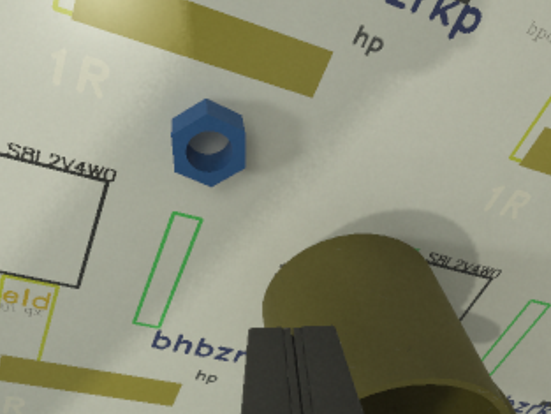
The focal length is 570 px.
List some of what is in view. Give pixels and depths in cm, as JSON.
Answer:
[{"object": "nut", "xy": [208, 162], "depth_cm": 21.0}, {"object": "mug", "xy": [400, 349], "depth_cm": 19.4}]

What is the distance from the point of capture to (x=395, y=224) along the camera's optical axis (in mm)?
247

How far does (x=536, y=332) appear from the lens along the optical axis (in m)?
0.30

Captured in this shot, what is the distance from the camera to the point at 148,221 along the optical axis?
0.23 m

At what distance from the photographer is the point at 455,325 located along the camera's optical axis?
21.8 cm

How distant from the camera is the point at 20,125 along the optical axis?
200 millimetres

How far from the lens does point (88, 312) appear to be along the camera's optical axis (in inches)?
9.96

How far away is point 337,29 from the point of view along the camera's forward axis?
0.641 feet

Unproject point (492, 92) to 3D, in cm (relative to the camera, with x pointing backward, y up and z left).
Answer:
(-21.7, 4.3, -8.2)

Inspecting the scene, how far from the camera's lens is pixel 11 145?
0.667 feet

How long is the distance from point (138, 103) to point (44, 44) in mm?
36

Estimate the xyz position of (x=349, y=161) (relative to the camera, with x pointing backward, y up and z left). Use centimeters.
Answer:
(-22.6, 1.8, -2.9)
